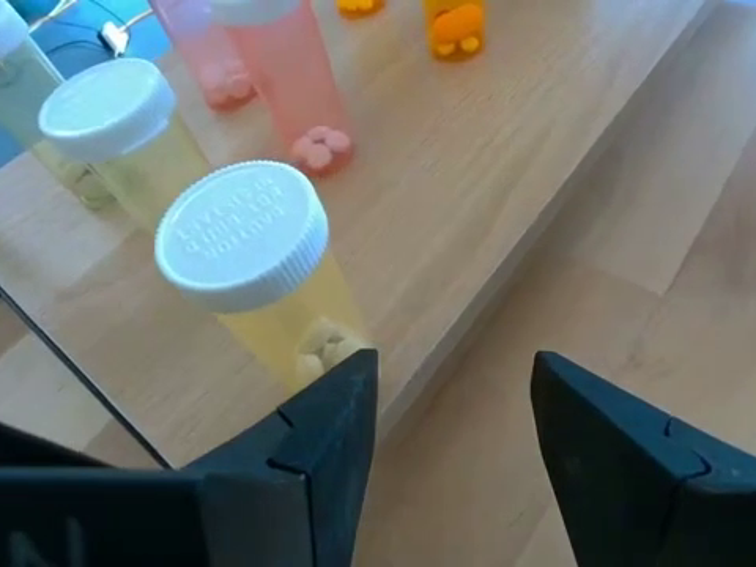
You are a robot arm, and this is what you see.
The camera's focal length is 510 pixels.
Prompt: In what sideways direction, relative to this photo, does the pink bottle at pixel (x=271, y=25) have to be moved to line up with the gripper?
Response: right

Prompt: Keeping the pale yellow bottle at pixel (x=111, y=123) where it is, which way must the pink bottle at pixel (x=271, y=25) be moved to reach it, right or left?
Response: left

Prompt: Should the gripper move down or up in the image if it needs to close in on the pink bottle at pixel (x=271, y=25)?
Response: up

